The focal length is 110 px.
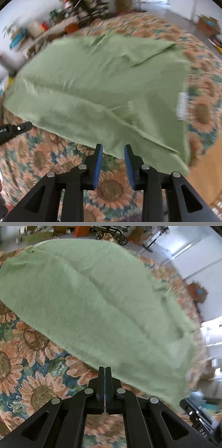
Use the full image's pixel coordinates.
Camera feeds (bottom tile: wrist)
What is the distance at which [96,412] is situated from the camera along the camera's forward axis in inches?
2.15

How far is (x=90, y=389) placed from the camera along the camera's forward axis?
69 mm

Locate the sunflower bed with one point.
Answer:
[3, 362]

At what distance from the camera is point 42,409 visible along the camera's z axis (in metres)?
0.042

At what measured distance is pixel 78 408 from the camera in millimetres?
49

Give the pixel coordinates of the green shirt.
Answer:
[92,307]
